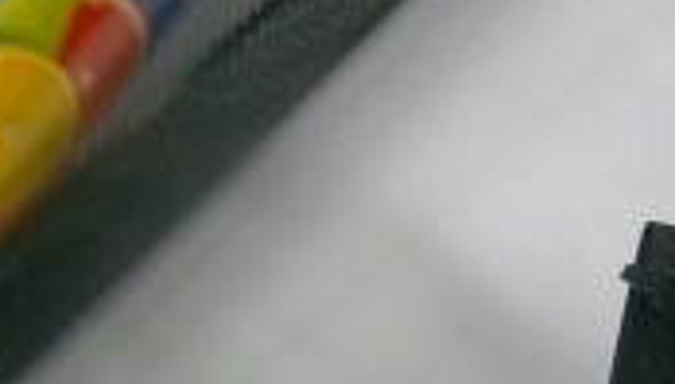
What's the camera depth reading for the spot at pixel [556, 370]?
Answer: 8.4 inches
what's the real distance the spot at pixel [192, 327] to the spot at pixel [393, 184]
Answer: 2.7 inches
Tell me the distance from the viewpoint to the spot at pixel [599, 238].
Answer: 9.2 inches
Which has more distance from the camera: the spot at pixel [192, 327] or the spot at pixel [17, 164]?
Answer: the spot at pixel [192, 327]
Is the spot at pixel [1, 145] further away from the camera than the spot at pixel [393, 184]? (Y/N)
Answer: N
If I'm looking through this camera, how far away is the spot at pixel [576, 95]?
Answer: 10.2 inches
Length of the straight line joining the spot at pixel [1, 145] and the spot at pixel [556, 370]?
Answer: 5.5 inches
